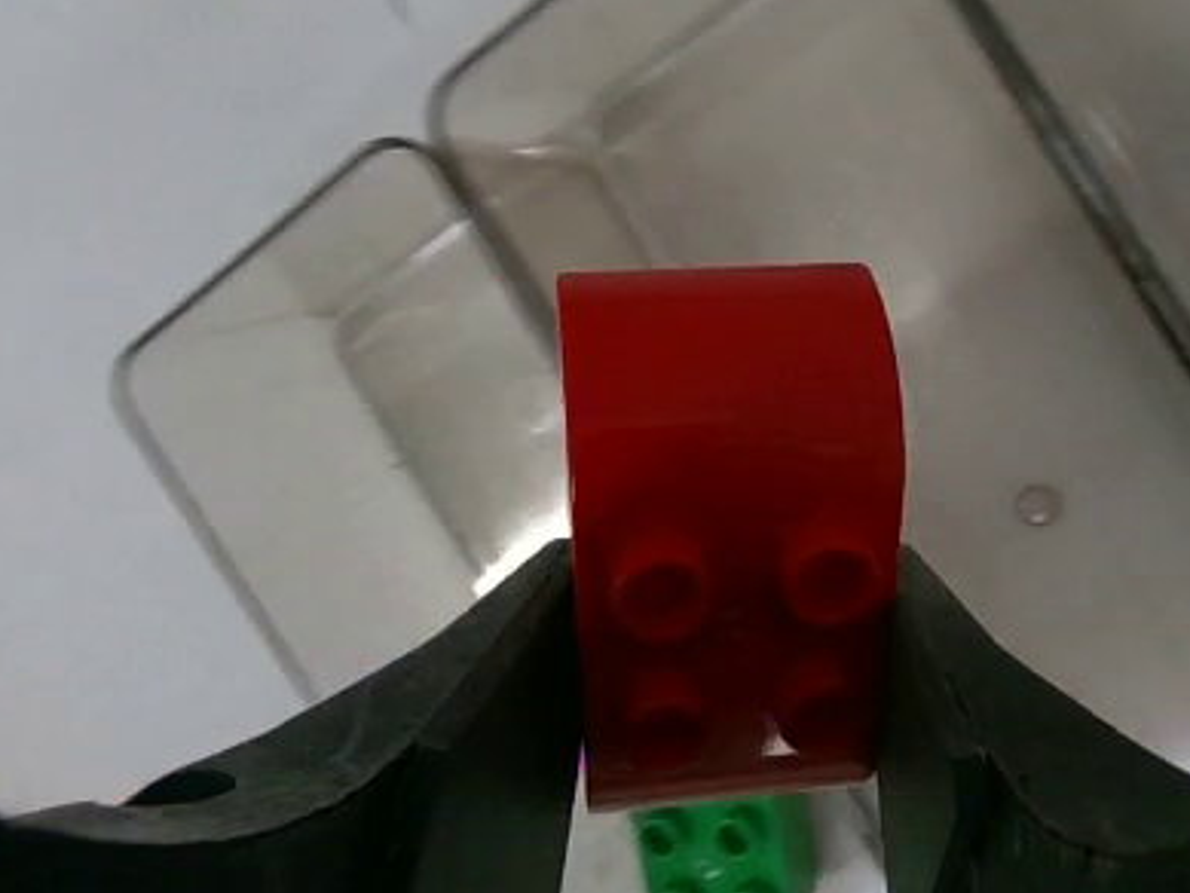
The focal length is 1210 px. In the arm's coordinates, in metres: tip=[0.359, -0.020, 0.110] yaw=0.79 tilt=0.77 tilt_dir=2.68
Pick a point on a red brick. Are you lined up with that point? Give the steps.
Red brick: pixel (726, 515)
Going straight down, the gripper lands at: (729, 573)
Offset right in the image ≈ 0.009 m
Offset up in the image ≈ 0.013 m
Image right, in the arm's axes = (cos(yaw), sin(yaw)) = (cos(0.79), sin(0.79)) = (0.704, 0.710)
Image up, in the arm's axes = (-sin(yaw), cos(yaw)) = (-0.710, 0.704)
Move = offset right × image right + offset up × image up = 0.009 × (0.704, 0.710) + 0.013 × (-0.710, 0.704) = (-0.003, 0.016) m
Goal = tip + move = (0.359, -0.020) + (-0.003, 0.016) = (0.356, -0.004) m
Distance to move = √((-0.003)² + 0.016²) = 0.016 m
Lined up (within 0.02 m)? 0.016 < 0.02, so yes
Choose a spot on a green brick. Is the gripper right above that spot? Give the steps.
Green brick: pixel (738, 863)
Going straight down, the gripper lands at: (729, 573)
Offset right in the image ≈ -0.024 m
Offset up in the image ≈ -0.083 m
Image right, in the arm's axes = (cos(yaw), sin(yaw)) = (cos(0.79), sin(0.79)) = (0.704, 0.710)
Image up, in the arm's axes = (-sin(yaw), cos(yaw)) = (-0.710, 0.704)
Move = offset right × image right + offset up × image up = -0.024 × (0.704, 0.710) + (-0.083) × (-0.710, 0.704) = (0.042, -0.075) m
Goal = tip + move = (0.359, -0.020) + (0.042, -0.075) = (0.401, -0.095) m
Distance to move = √(0.042² + (-0.075)²) = 0.086 m
Lined up (within 0.02 m)? 0.086 ≥ 0.02, so no
